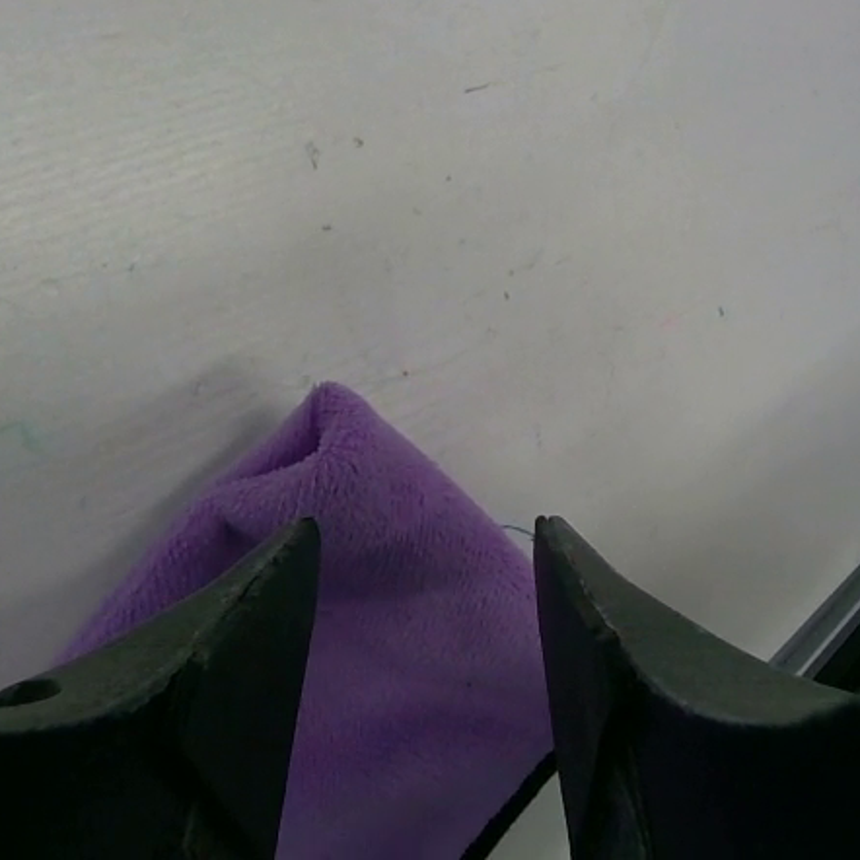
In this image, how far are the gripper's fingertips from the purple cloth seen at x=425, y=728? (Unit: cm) It's 9.1 cm.
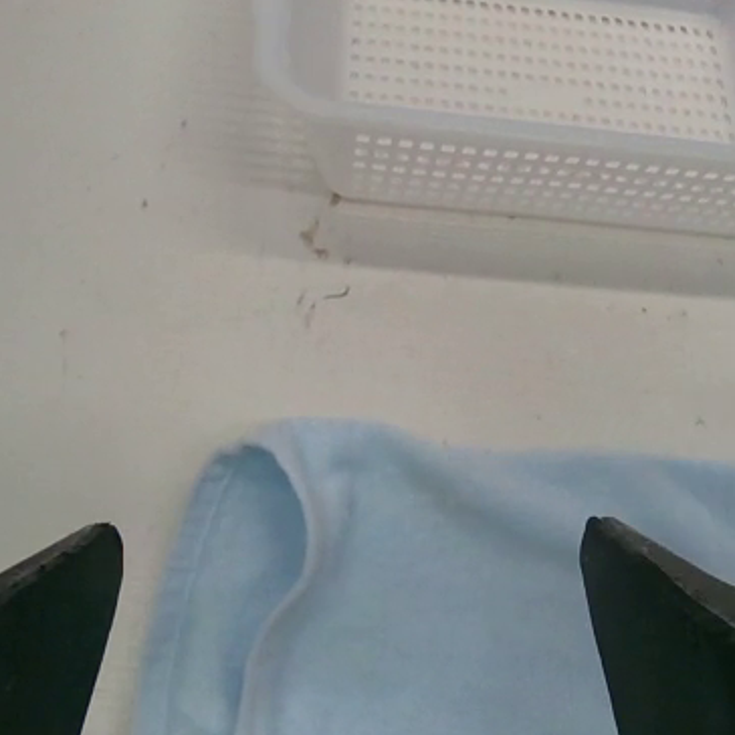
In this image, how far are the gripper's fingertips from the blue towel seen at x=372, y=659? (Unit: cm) It's 21.7 cm.
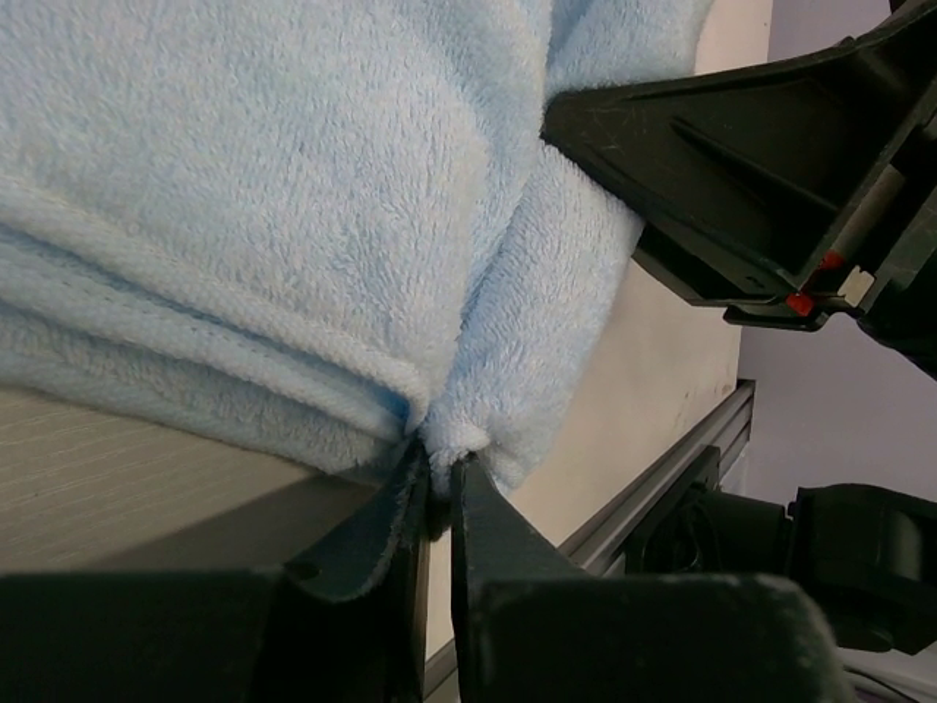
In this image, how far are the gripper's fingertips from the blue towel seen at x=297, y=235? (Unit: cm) It's 7.2 cm.
